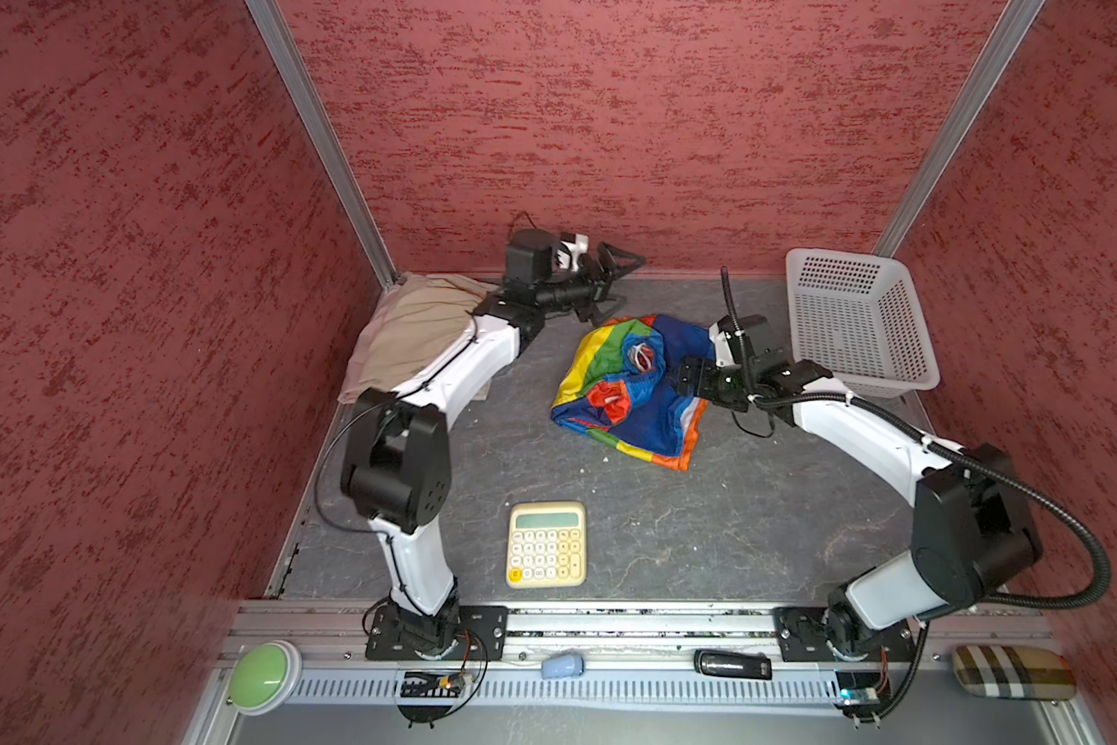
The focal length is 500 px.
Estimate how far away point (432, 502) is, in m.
0.519
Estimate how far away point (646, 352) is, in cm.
99.4
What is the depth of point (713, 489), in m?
0.904
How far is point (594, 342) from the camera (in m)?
1.032
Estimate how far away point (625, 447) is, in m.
0.933
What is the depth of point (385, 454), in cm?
51.7
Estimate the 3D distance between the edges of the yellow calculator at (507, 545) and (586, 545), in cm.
12.9
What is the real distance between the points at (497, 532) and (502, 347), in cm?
39.3
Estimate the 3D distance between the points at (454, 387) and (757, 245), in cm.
89.7
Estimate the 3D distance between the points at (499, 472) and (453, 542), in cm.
13.7
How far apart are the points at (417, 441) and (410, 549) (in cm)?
15.1
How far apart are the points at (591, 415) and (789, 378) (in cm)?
42.1
